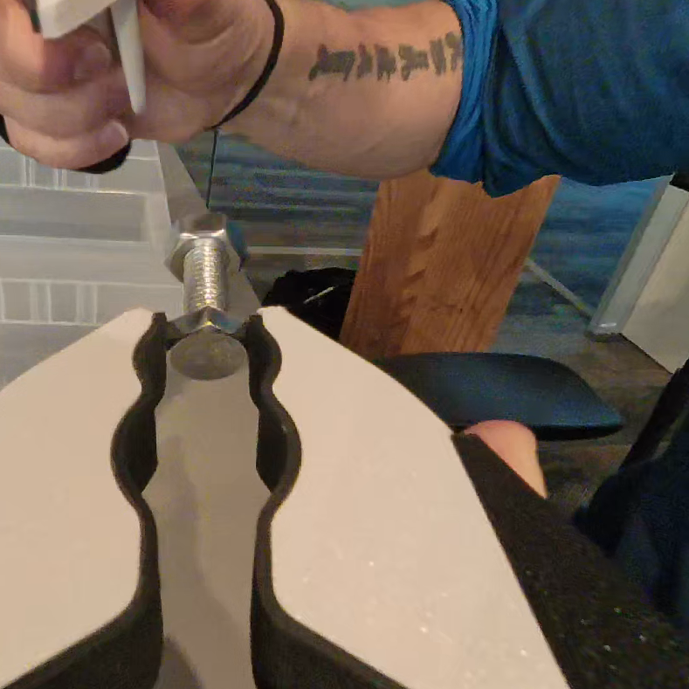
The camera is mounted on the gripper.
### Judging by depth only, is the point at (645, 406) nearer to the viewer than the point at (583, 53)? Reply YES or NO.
NO.

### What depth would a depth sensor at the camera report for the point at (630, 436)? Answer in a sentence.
The point at (630, 436) appears at a camera distance of 200.6cm.

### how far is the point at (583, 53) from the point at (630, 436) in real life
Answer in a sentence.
Measured in 3D, the distance from the point at (630, 436) to the point at (583, 53) is 173.8cm.

